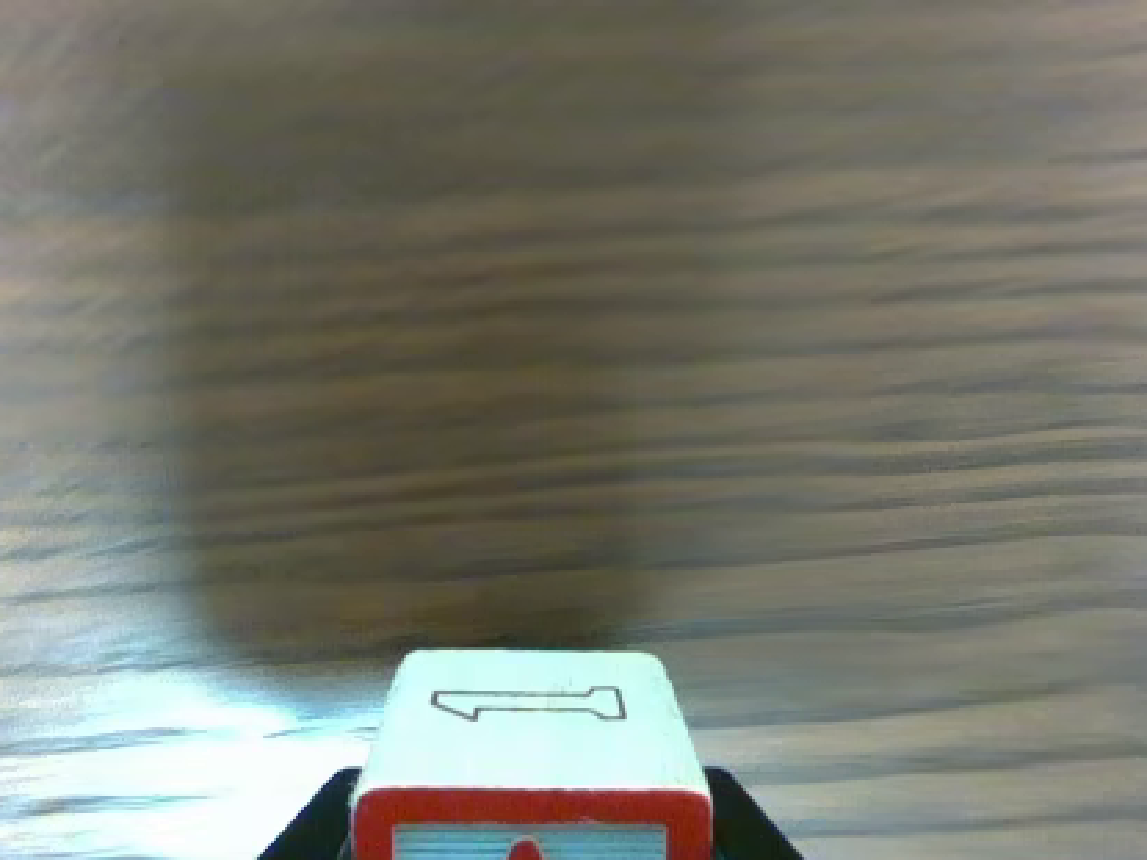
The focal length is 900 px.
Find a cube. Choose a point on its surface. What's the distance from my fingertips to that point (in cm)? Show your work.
Where the fingertips would meet: at (514, 817), depth ≈ 9.5 cm
Cube: at (532, 803), depth ≈ 7.2 cm
Forward = object depth - fingertip depth = 7.2 - 9.5 = -2.3 cm
Right of the fingertips ≈ 0.2 cm
Down from the fingertips ≈ -0.9 cm
Total distance = sqrt(forward^2 + right^2 + down^2) = sqrt((-2.3)^2 + 0.2^2 + (-0.9)^2) = 2.5 cm
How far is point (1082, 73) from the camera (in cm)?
10.8
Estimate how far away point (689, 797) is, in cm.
7.3
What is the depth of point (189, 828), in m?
0.12
